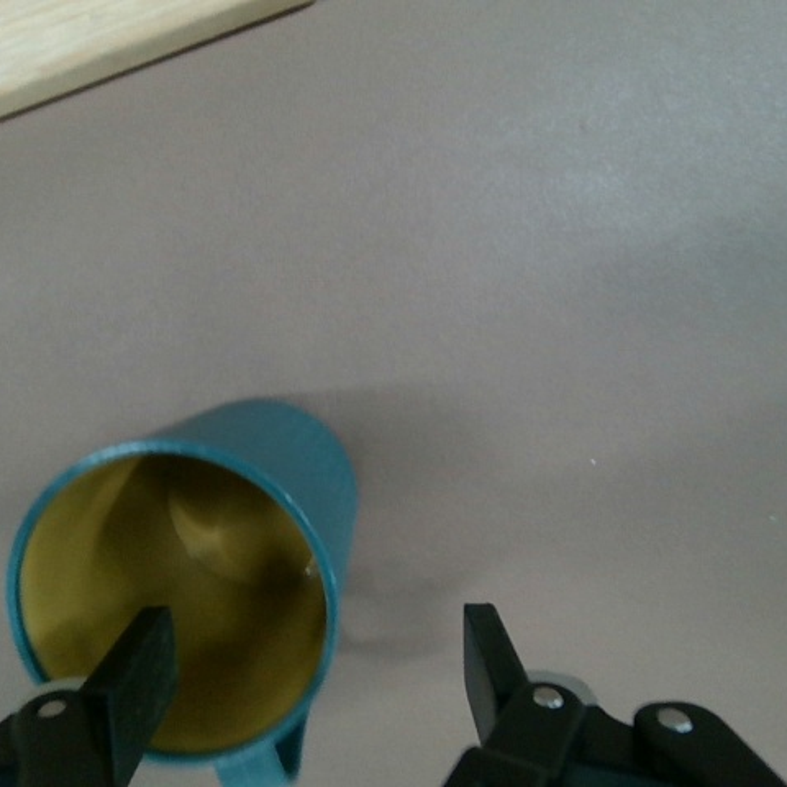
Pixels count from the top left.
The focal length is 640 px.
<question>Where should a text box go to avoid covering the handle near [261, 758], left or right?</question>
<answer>right</answer>
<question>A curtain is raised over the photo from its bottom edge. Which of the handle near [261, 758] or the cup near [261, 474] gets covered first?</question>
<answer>the handle</answer>
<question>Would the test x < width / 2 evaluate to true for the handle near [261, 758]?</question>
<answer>yes</answer>
